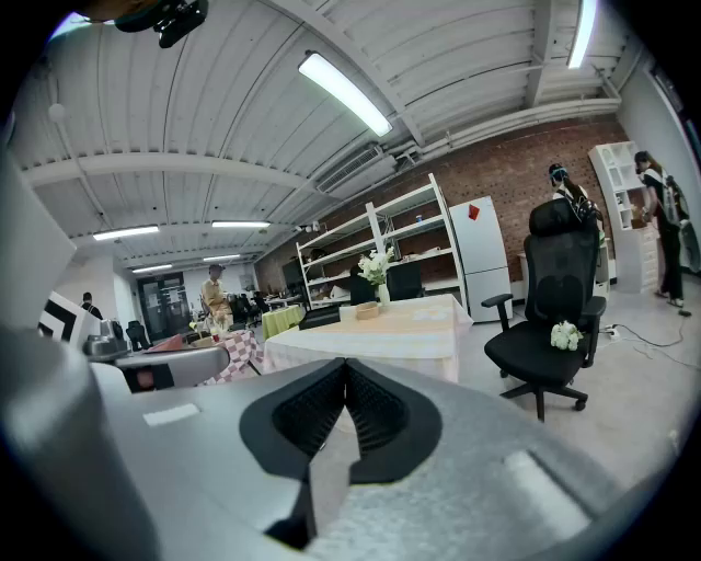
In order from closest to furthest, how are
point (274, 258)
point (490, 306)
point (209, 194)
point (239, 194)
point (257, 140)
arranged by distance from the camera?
point (490, 306) → point (257, 140) → point (209, 194) → point (239, 194) → point (274, 258)

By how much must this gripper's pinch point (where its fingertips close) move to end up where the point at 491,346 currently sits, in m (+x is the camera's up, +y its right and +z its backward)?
(-0.313, 0.757, -0.557)

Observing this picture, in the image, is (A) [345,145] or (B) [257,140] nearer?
(B) [257,140]

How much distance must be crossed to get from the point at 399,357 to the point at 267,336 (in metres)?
2.26

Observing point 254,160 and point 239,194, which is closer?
point 254,160

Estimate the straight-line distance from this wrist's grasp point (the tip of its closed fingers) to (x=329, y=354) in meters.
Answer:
0.45

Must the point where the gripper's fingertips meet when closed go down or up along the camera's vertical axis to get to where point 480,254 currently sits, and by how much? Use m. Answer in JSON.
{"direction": "up", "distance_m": 0.310}

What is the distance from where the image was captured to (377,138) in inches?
78.88

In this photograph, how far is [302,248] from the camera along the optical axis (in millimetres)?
3531

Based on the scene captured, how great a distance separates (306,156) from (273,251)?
3914 mm

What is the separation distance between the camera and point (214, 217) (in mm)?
2856

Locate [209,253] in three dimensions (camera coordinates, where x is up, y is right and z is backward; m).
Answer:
(0.727, -4.330, -4.289)

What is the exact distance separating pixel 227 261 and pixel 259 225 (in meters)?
2.95

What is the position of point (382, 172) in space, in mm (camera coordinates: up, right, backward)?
(1749, 591, -2473)

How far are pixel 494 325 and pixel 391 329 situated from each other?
1.90 m

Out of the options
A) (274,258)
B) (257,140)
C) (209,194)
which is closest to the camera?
(257,140)

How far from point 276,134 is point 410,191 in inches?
86.00

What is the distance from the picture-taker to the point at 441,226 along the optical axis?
229.1cm

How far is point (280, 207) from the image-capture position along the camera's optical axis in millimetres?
3089

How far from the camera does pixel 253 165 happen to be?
6.288 feet

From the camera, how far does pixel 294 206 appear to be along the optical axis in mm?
3602

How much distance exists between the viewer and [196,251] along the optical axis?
156.75 inches

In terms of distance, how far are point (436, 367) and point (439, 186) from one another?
9.139 ft

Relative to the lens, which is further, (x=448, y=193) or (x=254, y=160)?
(x=448, y=193)

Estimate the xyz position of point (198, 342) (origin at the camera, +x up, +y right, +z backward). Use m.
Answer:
(-0.631, -1.428, -1.205)

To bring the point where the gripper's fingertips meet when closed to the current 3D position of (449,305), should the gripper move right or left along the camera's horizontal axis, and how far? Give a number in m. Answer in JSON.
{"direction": "right", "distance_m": 0.441}

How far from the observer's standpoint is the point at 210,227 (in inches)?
122.49
